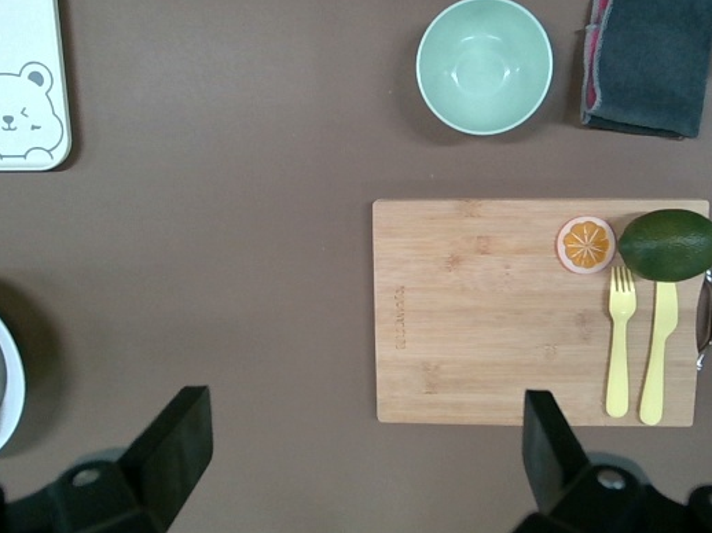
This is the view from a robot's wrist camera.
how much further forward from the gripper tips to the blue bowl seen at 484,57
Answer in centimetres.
36.6 centimetres
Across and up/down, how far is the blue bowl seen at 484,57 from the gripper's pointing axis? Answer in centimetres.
right: 8.8 centimetres and up: 16.5 centimetres
